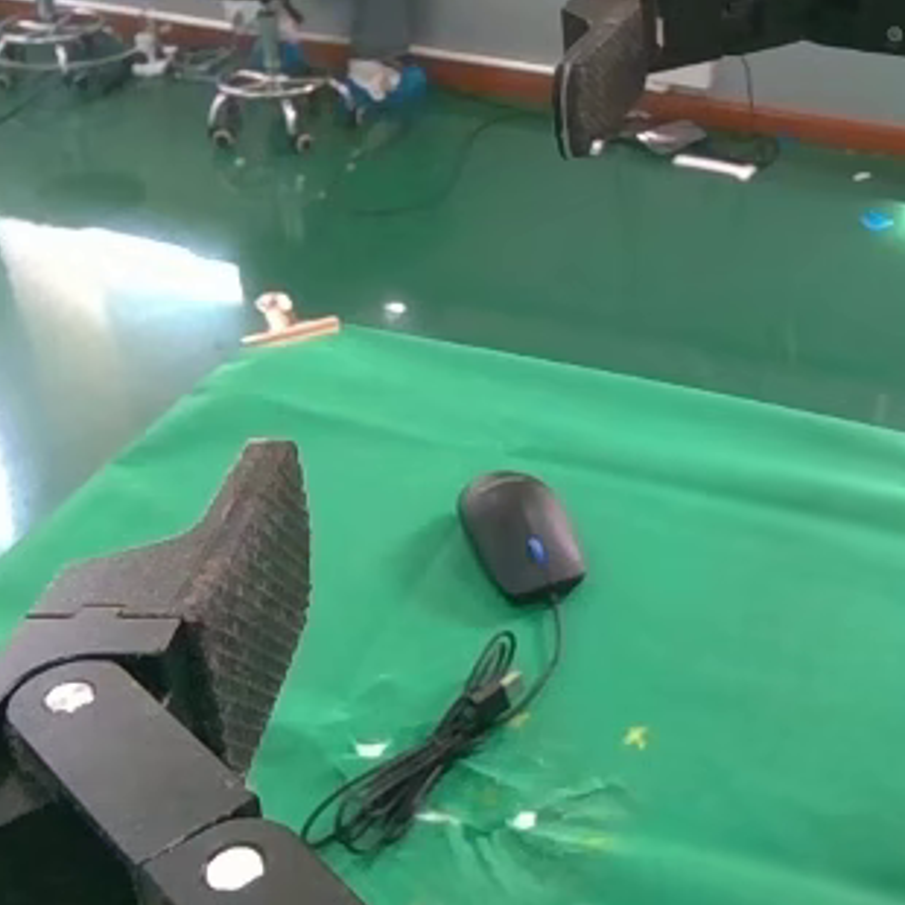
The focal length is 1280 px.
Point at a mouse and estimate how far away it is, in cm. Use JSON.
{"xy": [512, 512], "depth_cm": 72.7}
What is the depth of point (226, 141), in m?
3.167
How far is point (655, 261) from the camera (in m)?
2.647
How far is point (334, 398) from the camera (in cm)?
86.6
